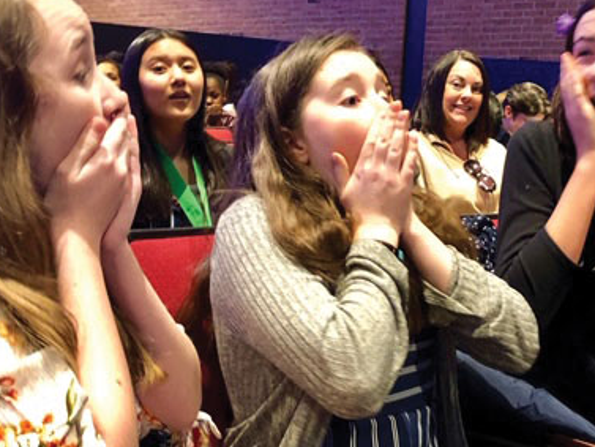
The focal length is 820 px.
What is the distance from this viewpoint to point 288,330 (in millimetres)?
1291

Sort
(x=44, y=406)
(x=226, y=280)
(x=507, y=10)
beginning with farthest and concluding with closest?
(x=507, y=10), (x=226, y=280), (x=44, y=406)

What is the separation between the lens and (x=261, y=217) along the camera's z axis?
4.76ft

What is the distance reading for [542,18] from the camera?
23.5 ft

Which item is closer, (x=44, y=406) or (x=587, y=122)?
(x=44, y=406)

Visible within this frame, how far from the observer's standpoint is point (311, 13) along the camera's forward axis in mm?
8865

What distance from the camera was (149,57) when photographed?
11.2ft

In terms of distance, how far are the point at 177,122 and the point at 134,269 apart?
2.19 metres

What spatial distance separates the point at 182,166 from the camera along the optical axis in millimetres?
3314

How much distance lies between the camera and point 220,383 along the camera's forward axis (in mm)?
1618

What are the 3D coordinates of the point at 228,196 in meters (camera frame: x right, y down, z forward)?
(-0.13, -0.05, 1.58)

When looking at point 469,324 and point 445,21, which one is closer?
point 469,324

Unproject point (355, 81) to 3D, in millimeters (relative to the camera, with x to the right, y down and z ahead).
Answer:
(108, -259, 1511)

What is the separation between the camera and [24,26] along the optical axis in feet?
3.24

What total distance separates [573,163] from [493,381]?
1.78 ft

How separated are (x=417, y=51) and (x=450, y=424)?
22.7 ft

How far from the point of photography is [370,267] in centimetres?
136

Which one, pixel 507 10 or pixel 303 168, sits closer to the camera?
pixel 303 168

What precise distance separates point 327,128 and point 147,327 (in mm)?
530

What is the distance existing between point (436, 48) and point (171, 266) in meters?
6.66

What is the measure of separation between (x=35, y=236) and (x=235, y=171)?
2.16 ft

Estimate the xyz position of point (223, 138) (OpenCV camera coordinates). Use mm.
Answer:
(-388, -450, 4437)

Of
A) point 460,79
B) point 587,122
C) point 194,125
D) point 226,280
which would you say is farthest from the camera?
point 460,79
